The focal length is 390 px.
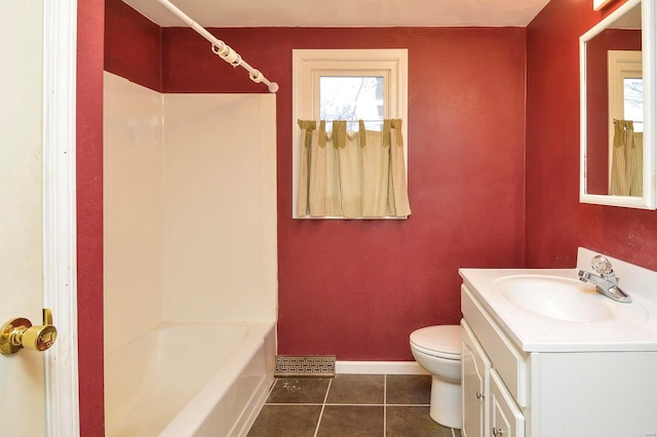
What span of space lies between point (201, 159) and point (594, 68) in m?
2.12

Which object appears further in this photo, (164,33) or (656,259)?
(164,33)

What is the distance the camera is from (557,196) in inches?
80.9

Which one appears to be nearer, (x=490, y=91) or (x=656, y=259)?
(x=656, y=259)

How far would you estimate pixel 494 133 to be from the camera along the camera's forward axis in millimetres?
2459

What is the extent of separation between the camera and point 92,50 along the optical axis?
1.01 metres

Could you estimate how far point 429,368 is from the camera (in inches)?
77.3

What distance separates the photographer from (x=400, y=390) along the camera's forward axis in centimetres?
236

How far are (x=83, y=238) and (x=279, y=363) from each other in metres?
1.84

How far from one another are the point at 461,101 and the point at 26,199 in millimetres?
2322

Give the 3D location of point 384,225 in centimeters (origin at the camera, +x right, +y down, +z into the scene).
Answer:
(36, 4, 253)

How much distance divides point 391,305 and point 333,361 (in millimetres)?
528

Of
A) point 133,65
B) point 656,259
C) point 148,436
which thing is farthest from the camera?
point 133,65

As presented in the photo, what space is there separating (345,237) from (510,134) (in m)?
1.22

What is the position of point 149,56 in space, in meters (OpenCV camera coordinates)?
(-1.09, -0.98, 2.39)

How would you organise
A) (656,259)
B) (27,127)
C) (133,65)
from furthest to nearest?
(133,65) → (656,259) → (27,127)

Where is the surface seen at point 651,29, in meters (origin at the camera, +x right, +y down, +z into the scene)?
(1.03, -0.60, 1.25)

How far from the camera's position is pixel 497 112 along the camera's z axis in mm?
2453

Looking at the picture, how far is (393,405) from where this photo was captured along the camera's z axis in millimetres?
2195

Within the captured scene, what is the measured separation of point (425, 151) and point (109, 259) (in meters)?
1.90

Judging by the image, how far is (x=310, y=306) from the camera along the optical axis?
2568 mm

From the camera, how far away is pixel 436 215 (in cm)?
250
